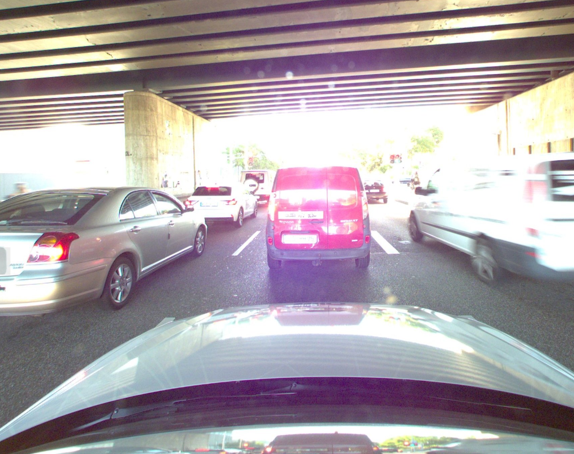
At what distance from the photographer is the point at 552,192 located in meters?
3.39

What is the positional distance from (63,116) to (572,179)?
22.8m

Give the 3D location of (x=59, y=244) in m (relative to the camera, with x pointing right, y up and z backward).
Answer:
(-2.22, -0.14, -3.46)

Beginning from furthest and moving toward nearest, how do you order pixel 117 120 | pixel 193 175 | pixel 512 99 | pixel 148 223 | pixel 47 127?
pixel 47 127 → pixel 117 120 → pixel 193 175 → pixel 512 99 → pixel 148 223

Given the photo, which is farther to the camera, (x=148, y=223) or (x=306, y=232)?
(x=306, y=232)

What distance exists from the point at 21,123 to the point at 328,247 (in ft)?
78.4

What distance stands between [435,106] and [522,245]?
15.6 meters

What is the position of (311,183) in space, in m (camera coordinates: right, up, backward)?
(0.39, 0.69, -5.16)

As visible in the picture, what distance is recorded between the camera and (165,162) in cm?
1386

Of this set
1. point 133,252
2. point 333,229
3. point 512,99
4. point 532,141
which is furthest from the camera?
point 512,99

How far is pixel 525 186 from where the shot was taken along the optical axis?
3.71 metres

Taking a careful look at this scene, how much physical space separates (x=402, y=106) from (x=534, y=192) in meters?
15.4

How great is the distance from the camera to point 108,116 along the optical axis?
19140 millimetres

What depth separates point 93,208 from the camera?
398 cm

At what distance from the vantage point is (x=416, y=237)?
752cm

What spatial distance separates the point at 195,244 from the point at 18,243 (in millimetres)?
3286

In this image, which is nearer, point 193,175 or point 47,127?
point 193,175

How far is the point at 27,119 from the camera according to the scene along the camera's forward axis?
19.5 m

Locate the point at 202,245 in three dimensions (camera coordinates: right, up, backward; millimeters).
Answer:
(-1719, -346, -7062)

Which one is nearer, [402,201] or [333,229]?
[333,229]

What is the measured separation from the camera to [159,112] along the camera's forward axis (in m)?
13.2

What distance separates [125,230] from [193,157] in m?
13.4

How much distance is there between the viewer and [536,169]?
352cm
